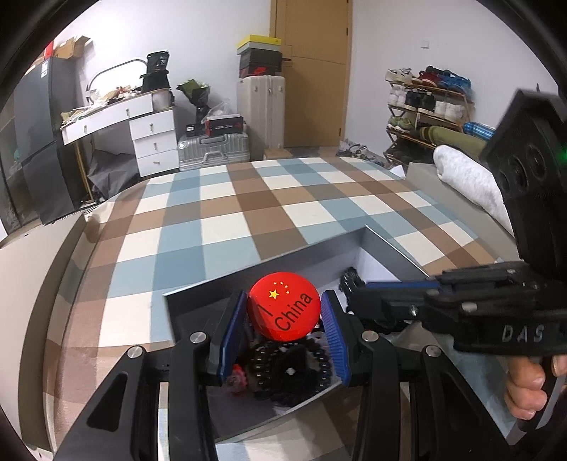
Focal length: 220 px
Comparing the checked bedspread at (248, 199) and the spot at (284, 307), the smaller distance from the camera belongs to the spot at (284, 307).
Checking the spot at (382, 112) against the spot at (298, 344), the farther from the camera turns out to be the spot at (382, 112).
Of the red badge at (284, 307) and the spot at (326, 245), the one farther from the camera is the spot at (326, 245).
Of the spot at (147, 244) and the spot at (279, 123), the more remote from the camera is the spot at (279, 123).
The distance from the camera to the spot at (381, 128) is 1707 mm.
